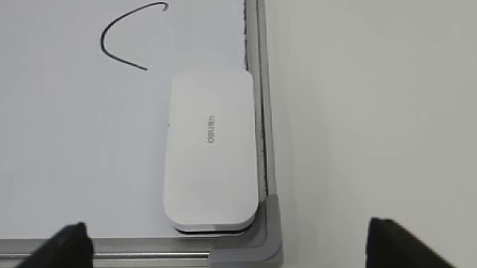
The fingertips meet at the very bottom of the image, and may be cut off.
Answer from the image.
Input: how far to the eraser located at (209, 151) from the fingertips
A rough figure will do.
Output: 0.23 m
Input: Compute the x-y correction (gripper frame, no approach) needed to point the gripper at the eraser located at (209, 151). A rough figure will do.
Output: left 0.01 m, down 0.07 m
